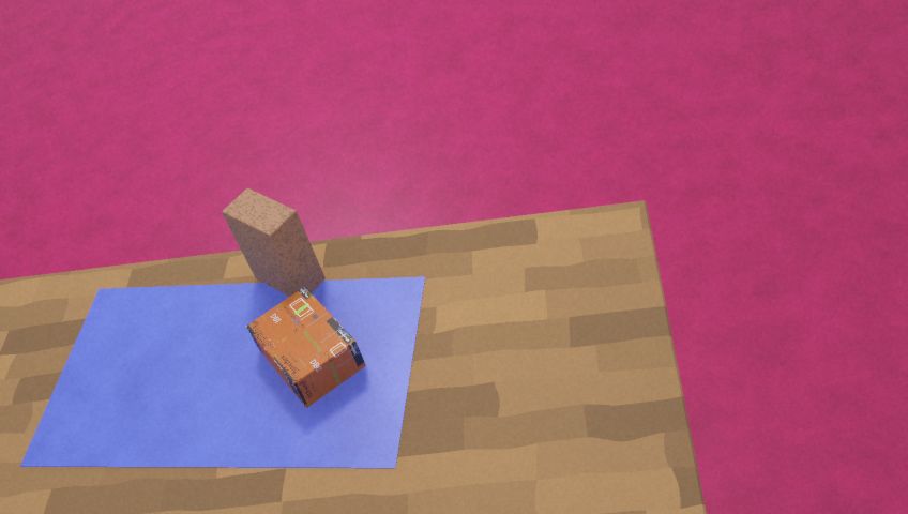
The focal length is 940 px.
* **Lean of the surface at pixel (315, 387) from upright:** 0°
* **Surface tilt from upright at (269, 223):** 90°
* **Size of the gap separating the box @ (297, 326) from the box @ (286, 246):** 1.9 cm
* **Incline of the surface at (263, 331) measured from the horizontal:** 0°
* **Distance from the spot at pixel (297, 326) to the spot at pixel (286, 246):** 7.6 cm
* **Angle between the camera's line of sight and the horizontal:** 47°
